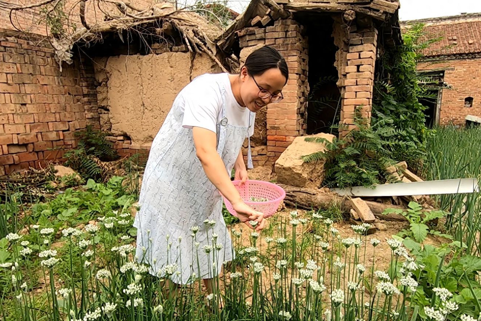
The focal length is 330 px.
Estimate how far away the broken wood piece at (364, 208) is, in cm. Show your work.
Edge pixels: (354, 198), (371, 223)
Physical span ≈ 35.1 cm
Apparent span = sqrt((371 - 354)^2 + (223 - 198)^2) = 30 px
Distance = focal length * physical span / apparent span = 330 * 35.1 / 30 = 386.1 cm
